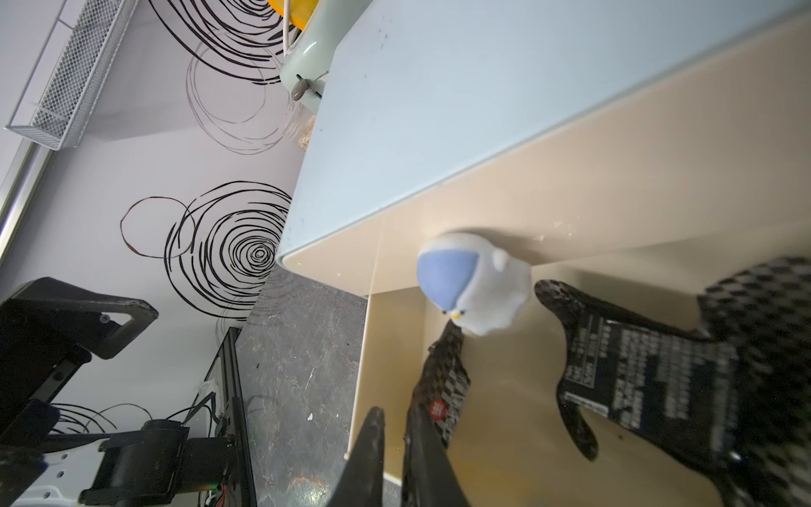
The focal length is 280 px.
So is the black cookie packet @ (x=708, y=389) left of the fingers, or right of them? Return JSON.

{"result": "right"}

